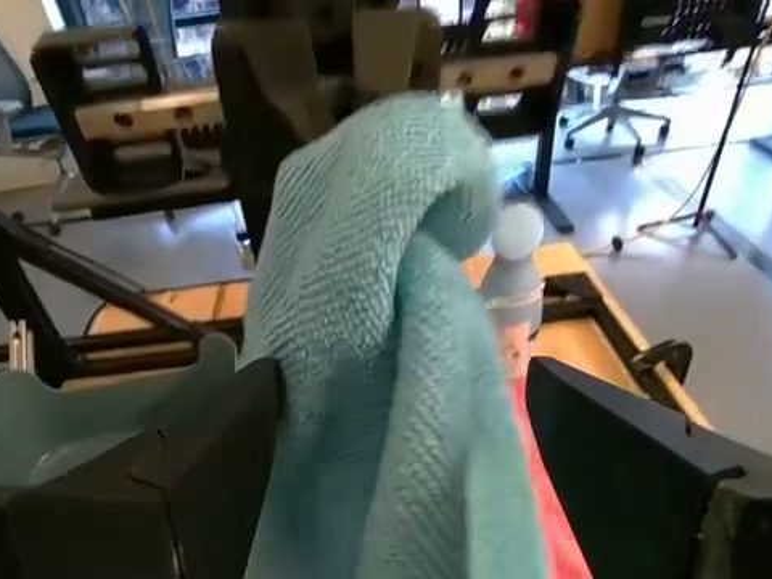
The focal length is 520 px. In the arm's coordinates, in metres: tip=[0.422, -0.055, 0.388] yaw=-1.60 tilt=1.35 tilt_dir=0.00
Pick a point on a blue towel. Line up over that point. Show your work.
Blue towel: pixel (383, 322)
Spot straight below the gripper: (411, 377)
Offset right in the image ≈ -0.005 m
Offset up in the image ≈ -0.002 m
Image right, in the arm's axes = (cos(yaw), sin(yaw)) = (cos(-1.60), sin(-1.60)) = (-0.029, -1.000)
Image up, in the arm's axes = (-sin(yaw), cos(yaw)) = (1.000, -0.029)
Move = offset right × image right + offset up × image up = -0.005 × (-0.029, -1.000) + (-0.002) × (1.000, -0.029) = (-0.002, 0.005) m
Goal = tip + move = (0.422, -0.055) + (-0.002, 0.005) = (0.420, -0.050) m
Distance to move = √((-0.002)² + 0.005²) = 0.005 m
Lined up before moving (within 0.02 m)? 0.005 < 0.02, so yes
